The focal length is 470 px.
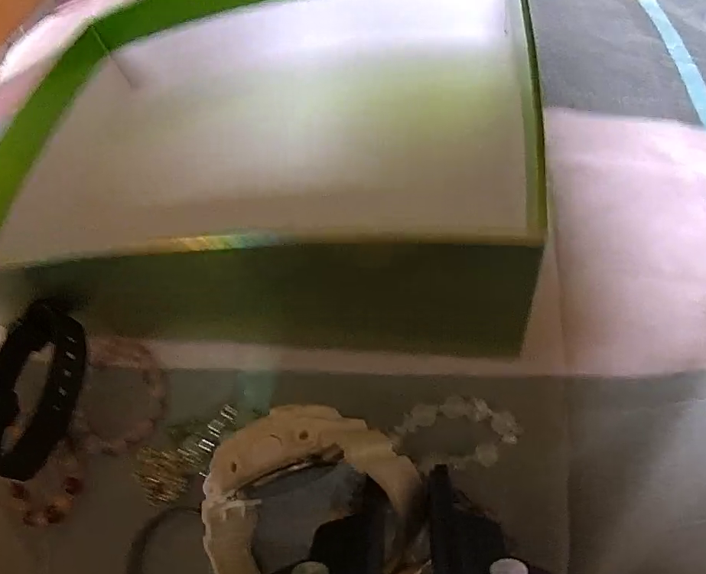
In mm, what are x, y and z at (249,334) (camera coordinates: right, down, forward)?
(-39, 17, 174)

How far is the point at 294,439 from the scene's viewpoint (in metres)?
0.108

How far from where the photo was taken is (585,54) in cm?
22.6

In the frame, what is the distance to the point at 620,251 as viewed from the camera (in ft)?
0.542

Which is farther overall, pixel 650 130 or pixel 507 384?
pixel 650 130

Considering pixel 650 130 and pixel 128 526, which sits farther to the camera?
pixel 650 130

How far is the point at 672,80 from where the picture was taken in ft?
0.673

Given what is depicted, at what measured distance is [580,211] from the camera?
178 millimetres

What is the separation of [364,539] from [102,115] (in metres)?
0.331

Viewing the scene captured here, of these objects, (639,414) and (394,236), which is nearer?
(394,236)

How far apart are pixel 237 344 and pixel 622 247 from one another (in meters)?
0.159

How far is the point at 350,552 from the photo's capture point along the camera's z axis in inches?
3.05

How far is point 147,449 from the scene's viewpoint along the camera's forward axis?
0.175 metres

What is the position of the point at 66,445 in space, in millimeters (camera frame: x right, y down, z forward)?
(-140, 68, 187)

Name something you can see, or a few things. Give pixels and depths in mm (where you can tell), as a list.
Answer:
- cream watch (263, 453): 107 mm
- brown bead bracelet (41, 511)
- open green box (303, 300): 139 mm
- gold chain (180, 453)
- black watch strap (60, 368): 150 mm
- clear bead bracelet (462, 426)

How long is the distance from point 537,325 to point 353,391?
2.78 inches

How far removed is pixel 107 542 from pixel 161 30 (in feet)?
0.987

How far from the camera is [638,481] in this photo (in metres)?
0.125
